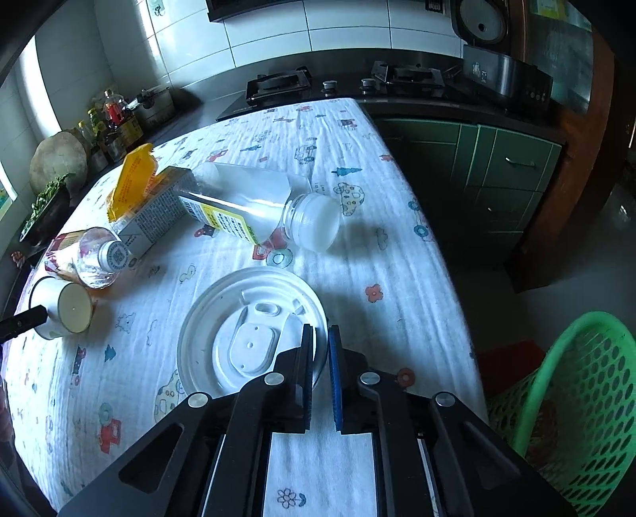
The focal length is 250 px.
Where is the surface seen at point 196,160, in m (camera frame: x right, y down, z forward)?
(-0.198, -0.180, 0.339)

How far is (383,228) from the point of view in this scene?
187 millimetres

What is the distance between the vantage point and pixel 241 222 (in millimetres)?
172

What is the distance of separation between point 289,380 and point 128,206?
23.9 cm

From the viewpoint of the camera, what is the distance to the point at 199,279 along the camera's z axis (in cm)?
18.2

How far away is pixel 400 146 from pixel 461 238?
0.47m

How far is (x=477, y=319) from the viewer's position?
861 mm

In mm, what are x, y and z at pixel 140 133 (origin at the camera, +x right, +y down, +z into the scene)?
(-701, -544, 665)

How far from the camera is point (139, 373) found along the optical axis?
137 mm

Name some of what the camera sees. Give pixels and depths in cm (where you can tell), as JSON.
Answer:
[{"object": "stove", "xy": [278, 84], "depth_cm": 60.2}, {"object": "green perforated basket", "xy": [572, 402]}, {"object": "small carton", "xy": [155, 211], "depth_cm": 20.8}, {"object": "white plastic lid", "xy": [249, 334], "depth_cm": 14.2}, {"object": "clear bottle", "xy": [254, 207]}]

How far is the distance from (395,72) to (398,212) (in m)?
0.69

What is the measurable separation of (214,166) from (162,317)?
0.16 m

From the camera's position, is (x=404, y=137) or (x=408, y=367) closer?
(x=408, y=367)

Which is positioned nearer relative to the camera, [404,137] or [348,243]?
[348,243]

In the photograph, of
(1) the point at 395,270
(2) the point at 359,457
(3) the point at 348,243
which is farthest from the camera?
(3) the point at 348,243

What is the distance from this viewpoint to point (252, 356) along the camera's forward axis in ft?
0.43

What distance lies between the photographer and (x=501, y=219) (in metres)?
0.71

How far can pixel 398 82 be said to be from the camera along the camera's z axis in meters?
0.56
